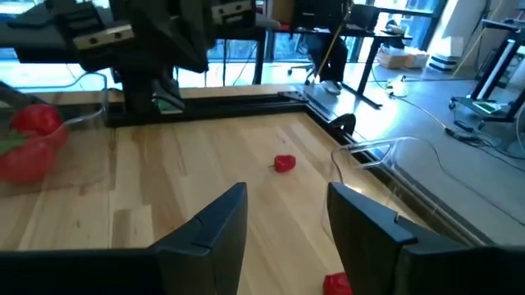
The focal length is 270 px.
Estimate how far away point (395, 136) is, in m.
2.530
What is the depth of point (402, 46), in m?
4.401
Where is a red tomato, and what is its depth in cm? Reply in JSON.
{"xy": [28, 161], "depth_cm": 32.4}
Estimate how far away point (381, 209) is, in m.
0.079
